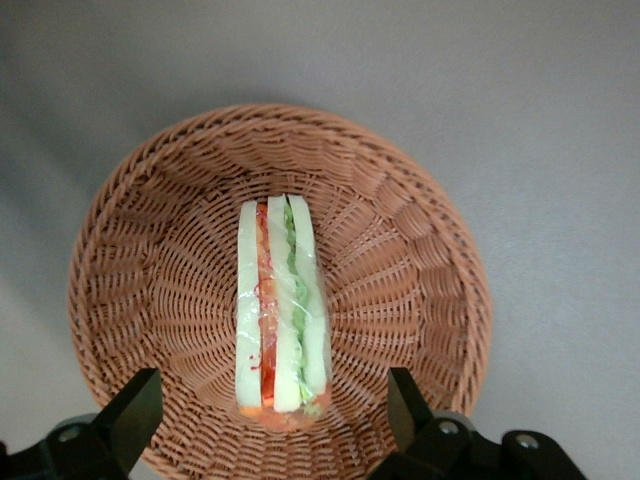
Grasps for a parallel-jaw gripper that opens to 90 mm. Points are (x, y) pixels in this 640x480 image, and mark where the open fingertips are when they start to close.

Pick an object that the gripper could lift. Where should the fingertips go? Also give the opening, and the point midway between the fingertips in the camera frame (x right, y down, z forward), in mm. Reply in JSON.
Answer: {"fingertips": [[221, 373], [357, 335]], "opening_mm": 79, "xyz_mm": [-19, 59, 207]}

